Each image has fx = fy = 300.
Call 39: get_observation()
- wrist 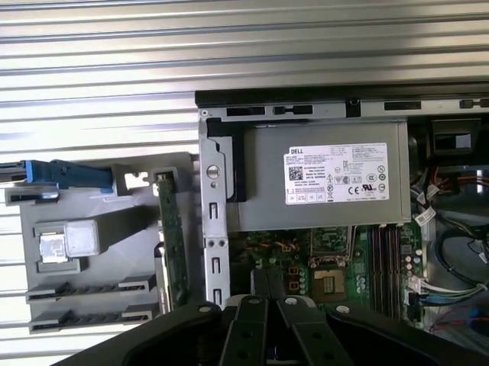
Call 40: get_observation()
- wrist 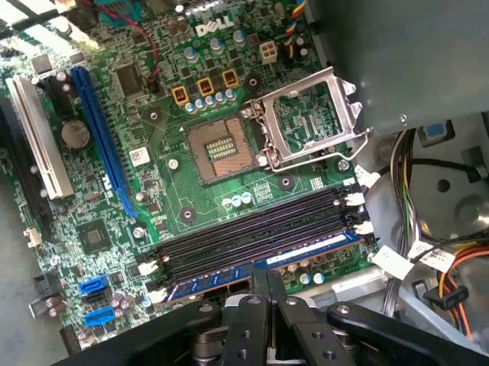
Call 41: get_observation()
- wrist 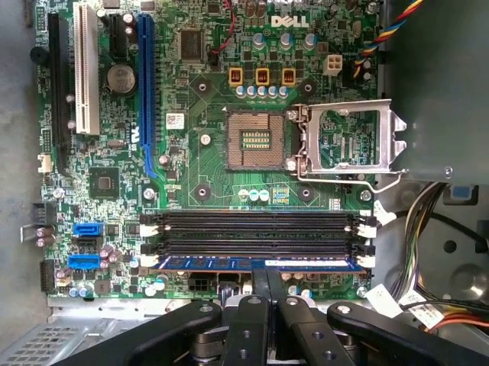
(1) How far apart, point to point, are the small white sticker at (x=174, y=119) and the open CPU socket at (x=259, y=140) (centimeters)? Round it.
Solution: Roughly 6 centimetres.
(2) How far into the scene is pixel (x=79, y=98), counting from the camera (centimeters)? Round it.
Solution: Depth: 20 centimetres.
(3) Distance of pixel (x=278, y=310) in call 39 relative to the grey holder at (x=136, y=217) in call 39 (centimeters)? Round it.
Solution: Straight line: 27 centimetres.
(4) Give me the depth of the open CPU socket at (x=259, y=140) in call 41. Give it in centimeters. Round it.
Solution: 22 centimetres.
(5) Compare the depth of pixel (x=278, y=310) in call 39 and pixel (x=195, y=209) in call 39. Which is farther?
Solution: Pixel (x=195, y=209) in call 39 is the farther one.
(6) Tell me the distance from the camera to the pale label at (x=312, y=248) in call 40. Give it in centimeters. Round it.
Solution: I'd estimate 19 centimetres.
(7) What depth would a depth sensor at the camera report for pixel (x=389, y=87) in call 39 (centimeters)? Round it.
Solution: Roughly 22 centimetres.
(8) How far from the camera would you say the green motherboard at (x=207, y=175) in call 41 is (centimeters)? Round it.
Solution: It's 22 centimetres away.
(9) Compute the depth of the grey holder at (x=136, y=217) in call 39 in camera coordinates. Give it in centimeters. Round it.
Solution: 34 centimetres.
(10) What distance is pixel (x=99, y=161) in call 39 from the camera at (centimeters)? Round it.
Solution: Looks like 37 centimetres.
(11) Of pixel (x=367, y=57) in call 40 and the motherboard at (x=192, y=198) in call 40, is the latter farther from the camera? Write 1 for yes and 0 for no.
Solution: 1
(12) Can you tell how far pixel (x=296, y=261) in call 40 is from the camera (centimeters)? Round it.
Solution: Around 19 centimetres.
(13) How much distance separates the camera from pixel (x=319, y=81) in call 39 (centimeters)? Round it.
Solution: Pixel (x=319, y=81) in call 39 sits about 37 centimetres away.
